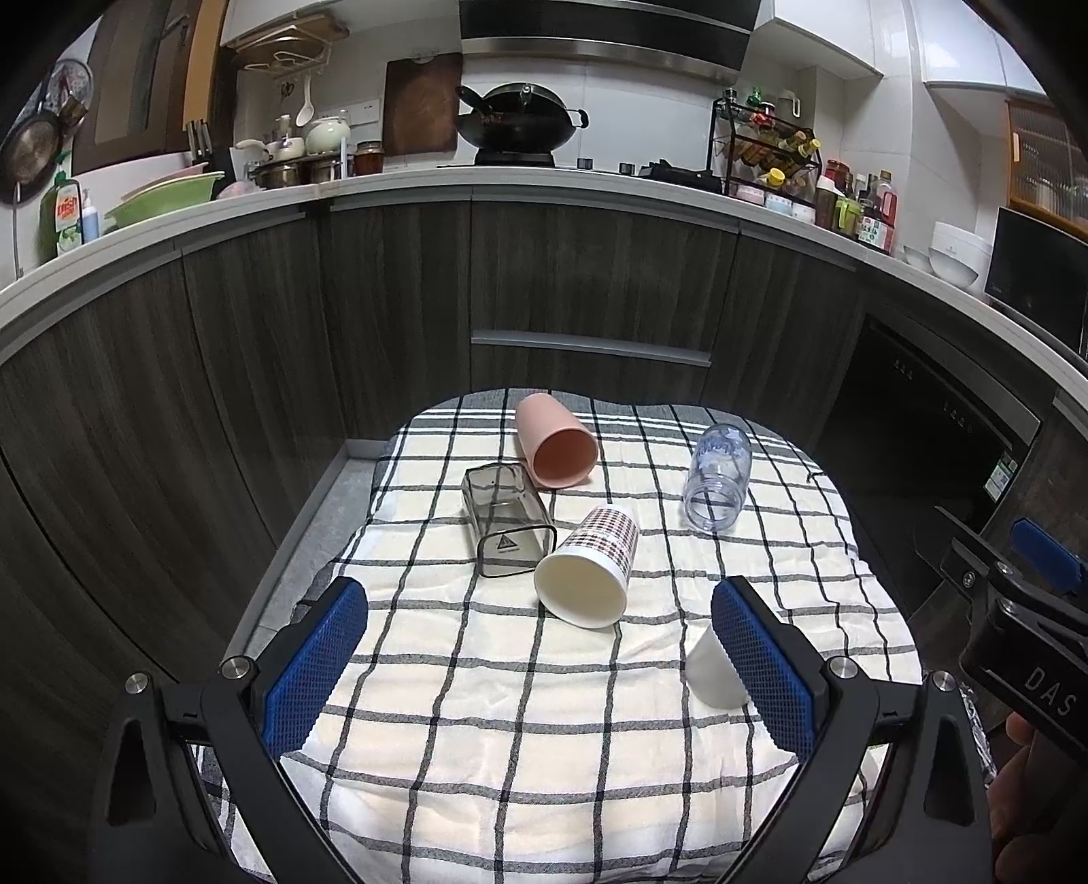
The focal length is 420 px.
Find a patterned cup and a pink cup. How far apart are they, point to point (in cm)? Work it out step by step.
Patterned cup: at (579, 581), depth ≈ 30.0 cm
Pink cup: at (561, 449), depth ≈ 46.7 cm
Difference across the image ≈ 10.2 cm
Depth difference = 46.7 - 30.0 = 16.7 cm
Total distance = √(difference across the image² + depth difference²) = √(10.2² + 16.7²) = 19.6 cm
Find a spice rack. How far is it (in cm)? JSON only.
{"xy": [802, 160], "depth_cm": 88.0}
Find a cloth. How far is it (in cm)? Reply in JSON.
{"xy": [485, 738], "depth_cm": 23.6}
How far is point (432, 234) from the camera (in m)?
0.811
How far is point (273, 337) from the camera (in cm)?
72.4
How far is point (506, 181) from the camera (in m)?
0.717
